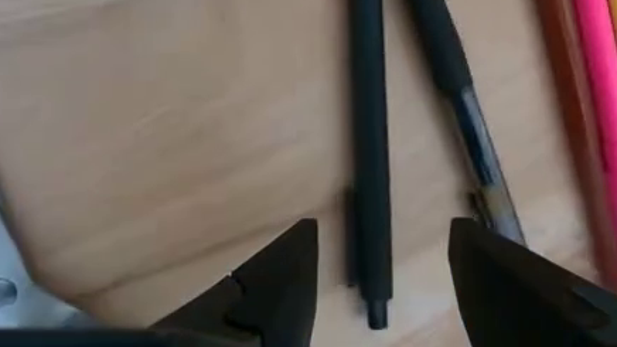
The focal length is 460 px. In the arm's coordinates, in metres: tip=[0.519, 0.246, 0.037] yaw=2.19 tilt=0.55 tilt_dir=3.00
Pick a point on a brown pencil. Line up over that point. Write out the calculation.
Brown pencil: at (568, 84)
Where the gripper would land: (350, 224)
Gap right in the picture ≈ 0.076 m
Gap up in the picture ≈ 0.043 m
Picture right, in the arm's axes = (cos(yaw), sin(yaw)) = (cos(2.19), sin(2.19)) = (-0.580, 0.814)
Picture up, in the arm's axes = (-sin(yaw), cos(yaw)) = (-0.814, -0.580)
Move = gap right · picture right + gap up · picture up = 0.076 · (-0.580, 0.814) + 0.043 · (-0.814, -0.580) = (-0.079, 0.037) m
Goal = tip + move = (0.519, 0.246) + (-0.079, 0.037) = (0.440, 0.283) m
Length of the move = √((-0.079)² + 0.037²) = 0.087 m
Lined up already (within 0.02 m)? 0.087 ≥ 0.02, so no
